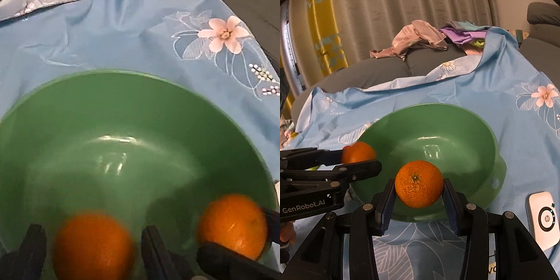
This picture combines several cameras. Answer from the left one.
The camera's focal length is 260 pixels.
<question>Estimate how far from the lens the spot at pixel <228, 77> is. A rough figure will do. Say it as you would aloud.</question>
<answer>Four hundred ninety-one millimetres</answer>
<question>Estimate how far from the lens the spot at pixel <156, 181> is. A rough figure will do. Say it as you would aloud.</question>
<answer>Two hundred fifty-three millimetres</answer>
<question>Estimate how far from the lens the spot at pixel <65, 92> is. A rough figure will do. Say it as you would aloud.</question>
<answer>Two hundred fourteen millimetres</answer>
<question>Estimate how far from the lens the green bowl at <125, 88> is. A rough figure will do. Say it as you would aloud.</question>
<answer>Two hundred forty-five millimetres</answer>
